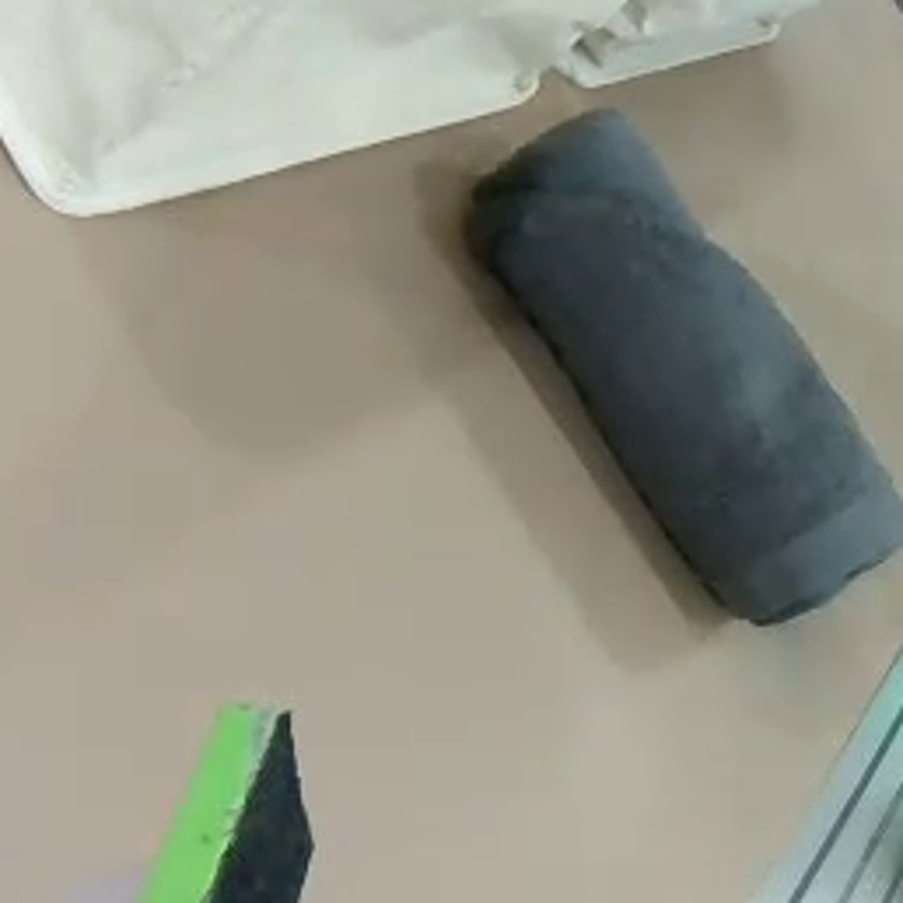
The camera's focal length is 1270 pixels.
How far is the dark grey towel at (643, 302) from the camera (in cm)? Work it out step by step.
Physical span ≈ 20.3 cm
Opposite edges: (536, 145), (839, 591)
Span in the image = √((839 − 536)² + (591 − 145)²) = 539 px
Distance from the camera = focal length × physical span / span in the image = 1270 × 20.3 / 539 = 47.8 cm
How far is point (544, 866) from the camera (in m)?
0.386
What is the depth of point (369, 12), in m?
0.390
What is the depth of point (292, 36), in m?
0.369
